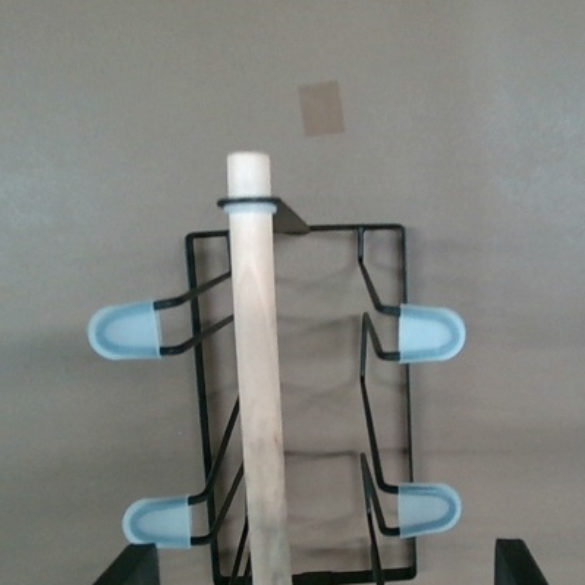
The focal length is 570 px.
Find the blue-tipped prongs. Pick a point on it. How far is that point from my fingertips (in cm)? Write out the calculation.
Where the fingertips would meet: pixel (329, 552), depth ≈ 16.4 cm
Blue-tipped prongs: pixel (422, 333), depth ≈ 20.5 cm
Forward = object depth − fingertip depth = 20.5 − 16.4 = 4.1 cm
Right of the fingertips ≈ 3.1 cm
Down from the fingertips ≈ -6.4 cm
Total distance = √(forward² + right² + down²) = √(4.1² + 3.1² + (-6.4)²) = 8.2 cm
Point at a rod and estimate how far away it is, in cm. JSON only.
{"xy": [261, 421], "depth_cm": 17.9}
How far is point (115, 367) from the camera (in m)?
0.351
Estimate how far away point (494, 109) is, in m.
0.335
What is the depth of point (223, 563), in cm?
37.1
